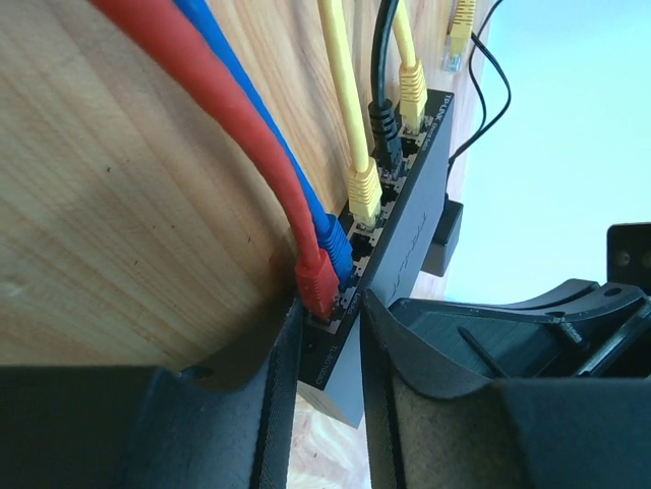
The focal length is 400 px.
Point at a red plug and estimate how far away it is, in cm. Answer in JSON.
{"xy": [317, 282], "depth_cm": 12.4}
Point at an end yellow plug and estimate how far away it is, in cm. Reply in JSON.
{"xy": [364, 191], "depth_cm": 14.5}
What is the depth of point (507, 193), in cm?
60.7
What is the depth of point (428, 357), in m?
0.087
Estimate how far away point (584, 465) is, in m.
0.030
